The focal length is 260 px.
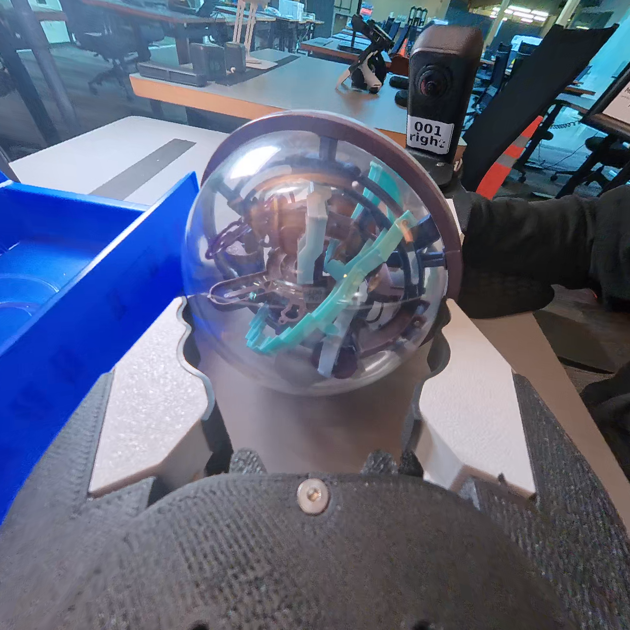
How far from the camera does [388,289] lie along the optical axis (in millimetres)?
117

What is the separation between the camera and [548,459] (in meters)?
0.060

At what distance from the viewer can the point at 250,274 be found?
0.382 ft

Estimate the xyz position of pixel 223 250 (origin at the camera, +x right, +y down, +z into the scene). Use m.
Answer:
(-0.041, -0.029, 0.118)

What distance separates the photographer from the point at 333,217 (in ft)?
0.354

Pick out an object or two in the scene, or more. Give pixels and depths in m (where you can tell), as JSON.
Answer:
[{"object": "table", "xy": [494, 341]}, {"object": "maze ball", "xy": [306, 259], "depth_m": 0.108}, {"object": "blue plastic bin", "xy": [68, 272]}]

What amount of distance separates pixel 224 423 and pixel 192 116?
73.7 cm

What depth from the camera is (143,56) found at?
8.869ft

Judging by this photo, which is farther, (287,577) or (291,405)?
(291,405)

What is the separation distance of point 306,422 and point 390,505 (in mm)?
167

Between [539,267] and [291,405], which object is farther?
[539,267]

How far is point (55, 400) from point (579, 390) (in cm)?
52.8

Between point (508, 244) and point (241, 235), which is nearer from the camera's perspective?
point (241, 235)

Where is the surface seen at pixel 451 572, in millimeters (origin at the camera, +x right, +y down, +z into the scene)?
(21, 40, 41)

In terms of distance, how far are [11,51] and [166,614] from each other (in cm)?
250.6

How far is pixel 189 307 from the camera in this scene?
0.119m

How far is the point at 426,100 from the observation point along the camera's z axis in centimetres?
20.4

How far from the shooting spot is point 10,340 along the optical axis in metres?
0.111
